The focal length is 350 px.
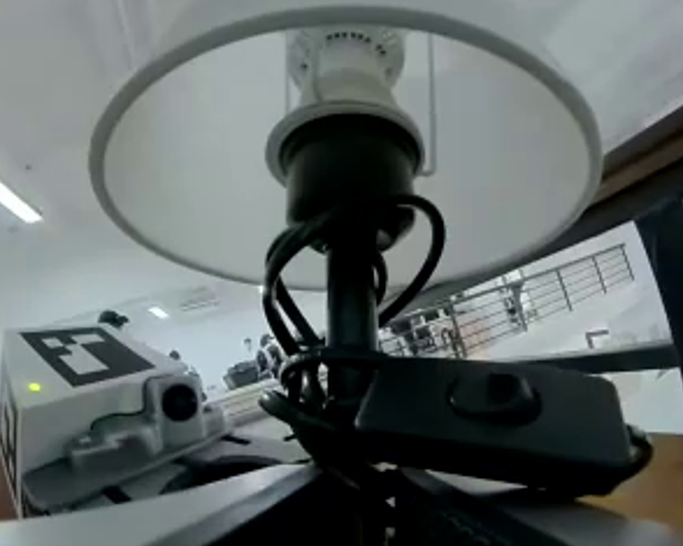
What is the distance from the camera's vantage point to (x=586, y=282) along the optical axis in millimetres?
5279

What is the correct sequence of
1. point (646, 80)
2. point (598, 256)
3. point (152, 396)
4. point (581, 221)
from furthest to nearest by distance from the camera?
point (598, 256) → point (646, 80) → point (581, 221) → point (152, 396)

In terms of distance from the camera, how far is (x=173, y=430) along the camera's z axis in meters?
0.154

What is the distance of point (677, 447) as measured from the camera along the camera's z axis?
212 mm

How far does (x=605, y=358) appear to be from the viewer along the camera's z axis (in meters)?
0.380

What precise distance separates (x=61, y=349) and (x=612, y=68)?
5.629 metres

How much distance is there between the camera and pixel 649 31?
282.6 centimetres

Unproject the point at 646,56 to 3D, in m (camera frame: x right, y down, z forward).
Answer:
(3.813, -2.876, 3.179)

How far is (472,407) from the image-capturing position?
0.078 m

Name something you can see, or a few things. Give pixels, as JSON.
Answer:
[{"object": "bulb socket", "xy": [347, 159]}, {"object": "black cord switch", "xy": [484, 412]}]

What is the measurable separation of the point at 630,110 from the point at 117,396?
261.01 inches

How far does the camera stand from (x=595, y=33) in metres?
3.033

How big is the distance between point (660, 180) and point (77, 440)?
0.487 m

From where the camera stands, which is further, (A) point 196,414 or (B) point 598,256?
(B) point 598,256

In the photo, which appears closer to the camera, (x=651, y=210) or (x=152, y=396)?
(x=152, y=396)

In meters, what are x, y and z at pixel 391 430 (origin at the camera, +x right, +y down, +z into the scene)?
(0.012, 0.038, 0.078)

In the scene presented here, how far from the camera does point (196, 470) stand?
0.146 meters
